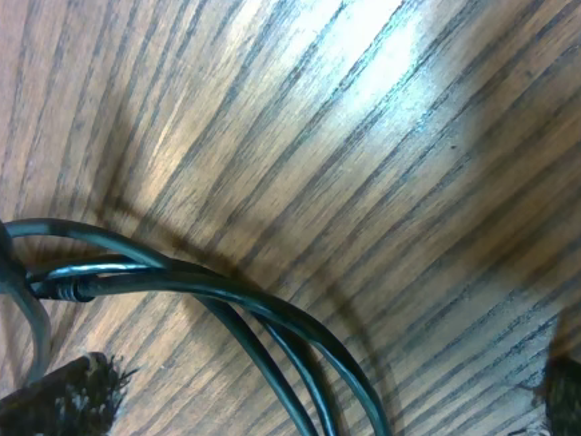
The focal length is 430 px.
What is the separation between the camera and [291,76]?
3.47 inches

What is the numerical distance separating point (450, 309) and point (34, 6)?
0.386 feet

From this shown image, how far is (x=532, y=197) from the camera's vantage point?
0.255 feet

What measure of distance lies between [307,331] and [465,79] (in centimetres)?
6.6

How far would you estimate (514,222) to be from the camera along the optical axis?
0.081 m

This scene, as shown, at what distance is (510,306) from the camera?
8.7 centimetres

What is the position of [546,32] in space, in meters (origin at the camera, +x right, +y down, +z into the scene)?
(0.043, -0.031, 0.068)

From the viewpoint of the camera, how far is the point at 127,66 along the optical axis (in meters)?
0.103

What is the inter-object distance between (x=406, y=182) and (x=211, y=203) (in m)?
0.048

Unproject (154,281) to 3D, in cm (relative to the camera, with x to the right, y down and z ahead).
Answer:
(-3.4, 1.6, 11.2)

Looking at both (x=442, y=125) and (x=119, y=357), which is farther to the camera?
(x=119, y=357)

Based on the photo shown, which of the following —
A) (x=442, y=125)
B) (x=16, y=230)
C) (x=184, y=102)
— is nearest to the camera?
(x=442, y=125)

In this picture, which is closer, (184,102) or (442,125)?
(442,125)

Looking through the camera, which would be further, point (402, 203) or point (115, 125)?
point (115, 125)

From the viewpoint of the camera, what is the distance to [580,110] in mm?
70

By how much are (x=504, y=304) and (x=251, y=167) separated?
6.3 cm

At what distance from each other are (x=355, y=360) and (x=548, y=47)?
8.1cm

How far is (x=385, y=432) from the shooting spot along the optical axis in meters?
0.109

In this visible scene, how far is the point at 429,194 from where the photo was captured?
8.6cm

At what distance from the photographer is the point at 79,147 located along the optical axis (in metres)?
0.118

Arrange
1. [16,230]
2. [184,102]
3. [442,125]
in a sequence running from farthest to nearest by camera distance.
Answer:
[16,230]
[184,102]
[442,125]

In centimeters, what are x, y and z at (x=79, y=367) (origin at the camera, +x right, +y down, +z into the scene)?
(-3.9, 2.8, 8.5)

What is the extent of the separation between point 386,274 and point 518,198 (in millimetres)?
33
